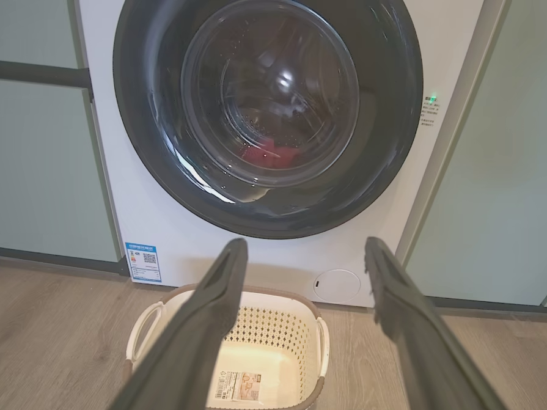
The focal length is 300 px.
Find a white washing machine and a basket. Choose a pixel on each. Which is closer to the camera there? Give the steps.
White washing machine: at (271, 99), depth ≈ 52.3 cm
Basket: at (274, 352), depth ≈ 63.0 cm
Comparison: 52.3 < 63.0
Closer to the camera: white washing machine
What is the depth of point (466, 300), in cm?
76.4
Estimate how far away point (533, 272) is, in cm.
71.4
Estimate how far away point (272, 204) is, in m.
0.564
